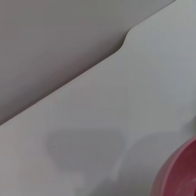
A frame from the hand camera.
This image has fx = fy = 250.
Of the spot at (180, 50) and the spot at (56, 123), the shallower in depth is the spot at (56, 123).
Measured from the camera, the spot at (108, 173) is 322 mm away.
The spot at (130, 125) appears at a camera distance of 358 mm.
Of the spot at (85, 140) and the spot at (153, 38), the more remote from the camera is the spot at (153, 38).
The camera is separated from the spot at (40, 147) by 346 mm.
